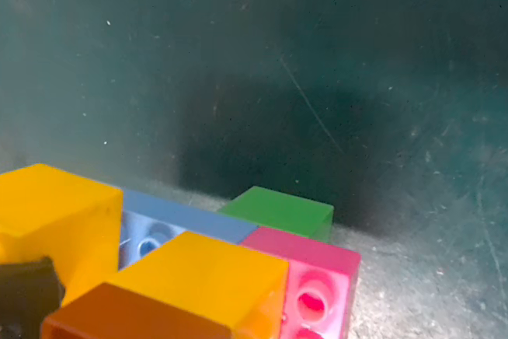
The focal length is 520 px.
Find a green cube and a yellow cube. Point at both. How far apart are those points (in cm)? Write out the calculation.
Green cube: at (280, 211), depth ≈ 15.8 cm
Yellow cube: at (32, 214), depth ≈ 12.3 cm
Difference across the image ≈ 6.3 cm
Depth difference = 15.8 − 12.3 = 3.5 cm
Distance = √(difference across the image² + depth difference²) = √(6.3² + 3.5²) = 7.2 cm
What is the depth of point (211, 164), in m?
0.198
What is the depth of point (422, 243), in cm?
17.3
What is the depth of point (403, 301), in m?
0.178
